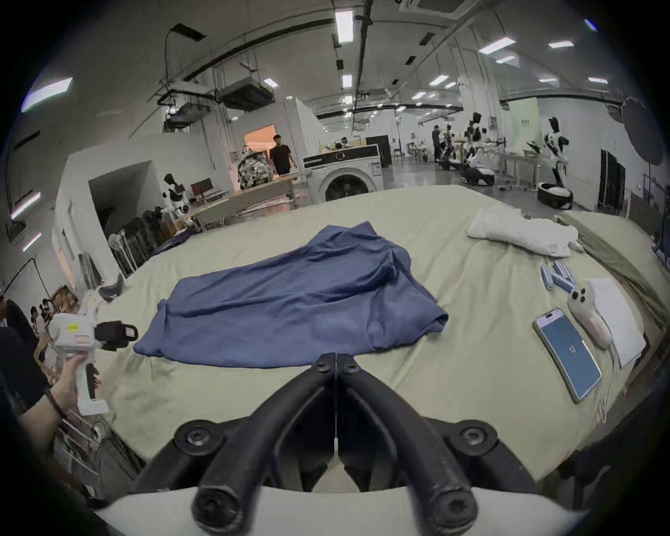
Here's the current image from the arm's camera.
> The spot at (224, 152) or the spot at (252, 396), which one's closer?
the spot at (252, 396)
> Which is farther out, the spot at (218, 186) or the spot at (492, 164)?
the spot at (218, 186)
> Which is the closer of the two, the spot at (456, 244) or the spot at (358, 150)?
the spot at (456, 244)
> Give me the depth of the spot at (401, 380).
0.20 m
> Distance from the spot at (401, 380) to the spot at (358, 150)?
1.46 m
